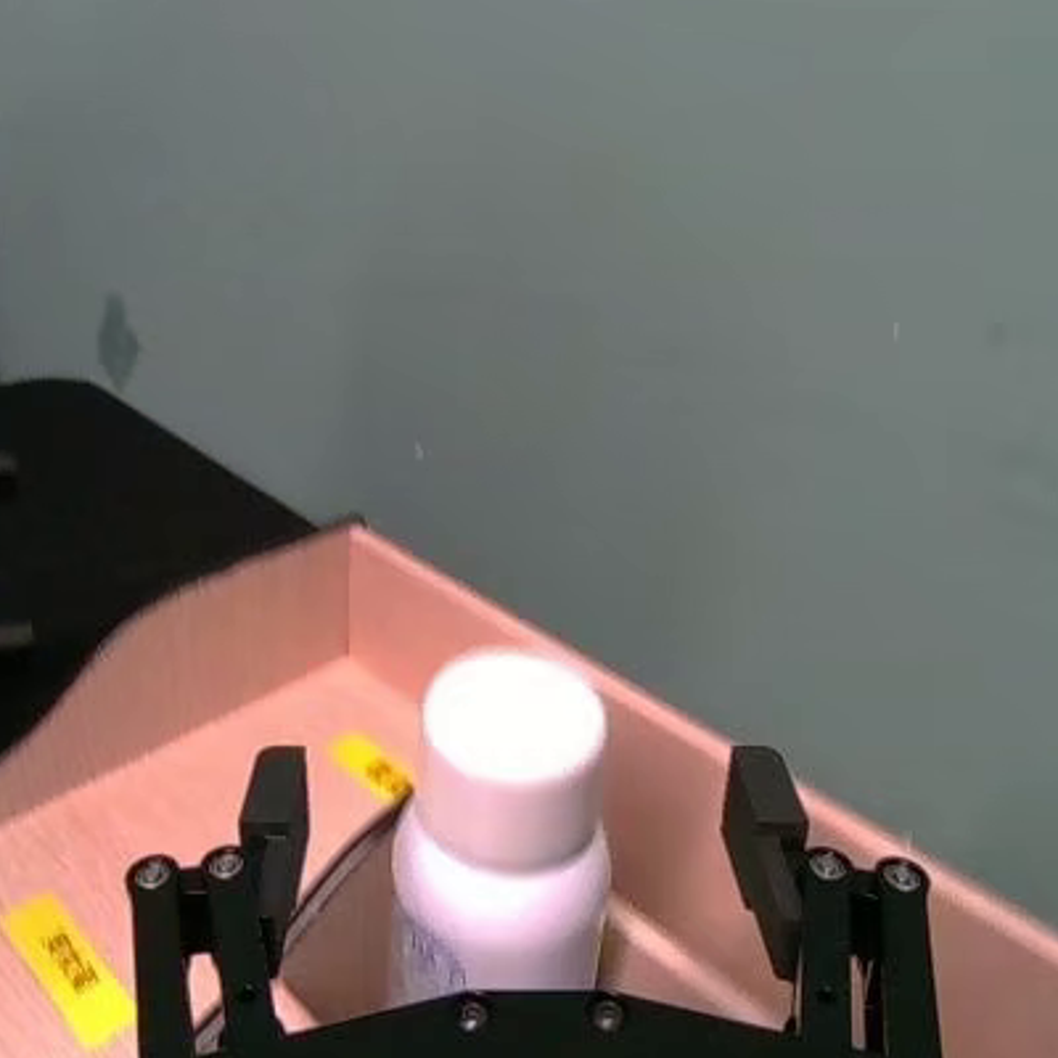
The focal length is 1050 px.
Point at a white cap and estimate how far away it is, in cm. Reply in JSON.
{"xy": [514, 726], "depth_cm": 19.0}
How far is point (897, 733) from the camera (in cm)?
39.8
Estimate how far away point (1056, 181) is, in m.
0.31
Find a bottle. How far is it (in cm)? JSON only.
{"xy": [503, 860], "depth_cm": 18.8}
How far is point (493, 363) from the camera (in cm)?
50.4
